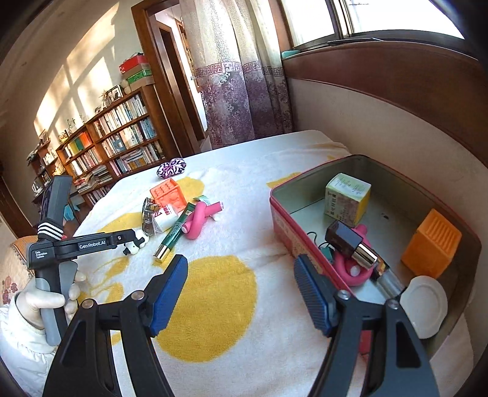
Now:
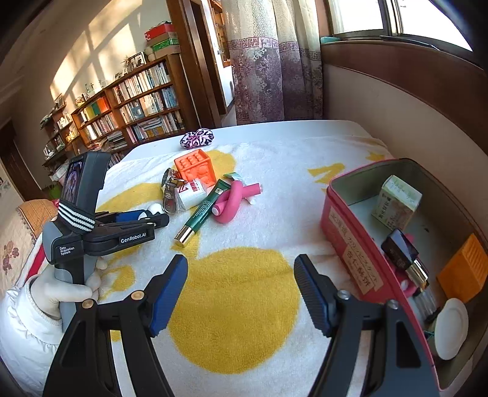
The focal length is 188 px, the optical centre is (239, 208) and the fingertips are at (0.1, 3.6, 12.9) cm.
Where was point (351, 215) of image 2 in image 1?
[288, 216]
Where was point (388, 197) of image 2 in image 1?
[333, 194]
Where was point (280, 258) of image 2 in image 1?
[237, 261]
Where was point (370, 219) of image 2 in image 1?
[323, 217]
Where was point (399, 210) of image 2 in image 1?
[346, 204]
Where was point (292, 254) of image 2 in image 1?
[247, 257]
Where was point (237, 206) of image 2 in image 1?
[202, 223]
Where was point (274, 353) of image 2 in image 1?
[236, 341]
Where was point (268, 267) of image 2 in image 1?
[227, 270]
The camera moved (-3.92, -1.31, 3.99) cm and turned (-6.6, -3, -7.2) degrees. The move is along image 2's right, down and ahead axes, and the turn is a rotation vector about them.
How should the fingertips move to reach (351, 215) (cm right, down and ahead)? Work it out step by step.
Same point in image 1: (288, 216)
Lens distortion: too large to triangulate
Depth by eye ≈ 14.1 cm
Right of the camera ≈ 9.7 cm
Down from the camera ≈ 0.6 cm
From the fingertips = (right, down, depth) - fingertips = (9.7, 0.6, 14.1) - (0.1, 3.6, 12.9) = (9.6, -3.0, 1.2) cm
Between the fingers? no
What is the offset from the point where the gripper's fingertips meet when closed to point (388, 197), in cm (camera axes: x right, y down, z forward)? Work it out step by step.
Same point in image 1: (333, 194)
Lens distortion: too large to triangulate
Depth by eye ≈ 16.5 cm
Right of the camera ≈ 17.1 cm
Down from the camera ≈ -1.3 cm
From the fingertips = (right, down, depth) - fingertips = (17.1, -1.3, 16.5) - (0.1, 3.6, 12.9) = (17.0, -4.9, 3.6) cm
Between the fingers? no
